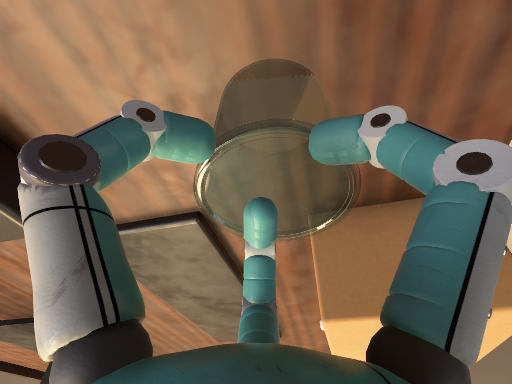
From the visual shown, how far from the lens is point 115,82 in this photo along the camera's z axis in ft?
0.75

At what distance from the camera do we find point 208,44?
0.672 feet

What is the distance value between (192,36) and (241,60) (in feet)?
0.13

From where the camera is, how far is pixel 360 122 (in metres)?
0.09

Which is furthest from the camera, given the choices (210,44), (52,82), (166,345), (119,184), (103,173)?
(166,345)

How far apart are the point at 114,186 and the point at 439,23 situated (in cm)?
33.2

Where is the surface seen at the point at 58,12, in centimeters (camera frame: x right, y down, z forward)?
(-13.5, -12.3, 19.2)

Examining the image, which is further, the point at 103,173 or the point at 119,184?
the point at 119,184

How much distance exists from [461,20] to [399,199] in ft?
0.61

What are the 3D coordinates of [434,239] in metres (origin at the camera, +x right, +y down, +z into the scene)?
(0.034, 0.009, 0.053)

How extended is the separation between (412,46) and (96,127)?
0.22m

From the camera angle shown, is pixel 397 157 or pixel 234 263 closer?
pixel 397 157

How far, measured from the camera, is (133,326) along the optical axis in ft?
0.17

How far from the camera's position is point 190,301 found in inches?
20.50

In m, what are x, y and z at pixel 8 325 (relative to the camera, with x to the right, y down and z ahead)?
(-0.585, 0.315, 0.663)

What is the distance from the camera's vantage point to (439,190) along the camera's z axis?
0.196ft

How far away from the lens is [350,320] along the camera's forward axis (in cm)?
25.6

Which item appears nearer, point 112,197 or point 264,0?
point 264,0

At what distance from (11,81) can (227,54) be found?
7.08 inches

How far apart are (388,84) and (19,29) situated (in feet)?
0.91

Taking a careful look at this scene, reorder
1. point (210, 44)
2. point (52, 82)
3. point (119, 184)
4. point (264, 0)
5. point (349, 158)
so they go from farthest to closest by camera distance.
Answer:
point (119, 184), point (52, 82), point (210, 44), point (264, 0), point (349, 158)

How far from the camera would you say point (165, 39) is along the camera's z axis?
7.99 inches

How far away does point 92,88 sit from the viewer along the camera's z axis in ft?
0.76
